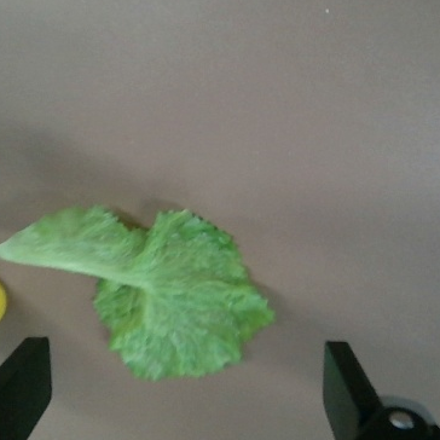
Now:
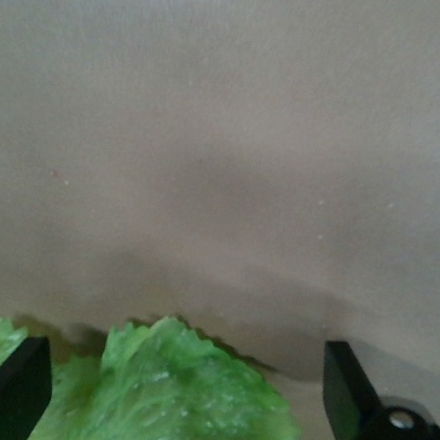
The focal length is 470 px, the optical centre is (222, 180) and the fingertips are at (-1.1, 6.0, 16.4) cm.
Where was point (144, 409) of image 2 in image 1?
[169, 255]
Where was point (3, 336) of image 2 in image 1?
[99, 215]
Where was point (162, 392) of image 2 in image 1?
[178, 248]
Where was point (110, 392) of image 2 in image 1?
[156, 243]
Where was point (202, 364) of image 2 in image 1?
[199, 235]
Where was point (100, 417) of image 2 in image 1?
[151, 255]
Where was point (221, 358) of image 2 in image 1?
[209, 231]
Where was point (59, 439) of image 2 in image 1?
[129, 265]
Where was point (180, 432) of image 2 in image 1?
[186, 268]
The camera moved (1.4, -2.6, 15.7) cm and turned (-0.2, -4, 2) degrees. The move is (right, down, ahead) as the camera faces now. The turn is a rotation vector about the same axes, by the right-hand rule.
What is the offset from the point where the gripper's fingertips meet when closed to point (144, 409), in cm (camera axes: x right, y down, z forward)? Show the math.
Match in image 1: (169, 255)
Lens distortion: small
With the camera's turn undone = (169, 255) rotated by (0.2, 4, -2) degrees = (205, 254)
Parallax in y = 254 - 409 = -155 px
Pixels from centre = 254 - 180 = 74 px
Depth = (focal length * move down - pixels from centre * move ahead) / parallax = (470 * (-2.6) - 74 * 15.7) / (-155) = (-1222 - 1161.8) / (-155) = -2383.8 / (-155) = 15.4 cm
Right of the camera = (x - centre x) * depth / focal length = (144 - 222) * 15.4 / 470 = -2.6 cm
Down from the camera = (y - centre y) * depth / focal length = (409 - 180) * 15.4 / 470 = 7.5 cm
From the fingertips = (right, down, depth) - fingertips = (-2.6, 7.5, 15.4) - (-1.1, 6.0, 16.4) = (-1.5, 1.5, -1.0) cm
Between the fingers? maybe
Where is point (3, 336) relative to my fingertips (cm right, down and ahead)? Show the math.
Match in image 1: (99, 215)
Lens distortion: small
With the camera's turn undone = (99, 215) rotated by (0.2, 4, -2) degrees = (135, 216)
Parallax in x = 135 - 3 = 132 px
Pixels from centre = 135 - 222 = -87 px
Depth = (focal length * move right - pixels from centre * move ahead) / parallax = (470 * 1.4 - (-87) * 15.7) / 132 = (658 - (-1365.9)) / 132 = 2023.9 / 132 = 15.3 cm
Right of the camera ~ -7.3 cm
Down from the camera ~ 5.2 cm
From the fingertips = (right, down, depth) - fingertips = (-7.3, 5.2, 15.3) - (-1.1, 6.0, 16.4) = (-6.2, -0.8, -1.1) cm
Between the fingers? no
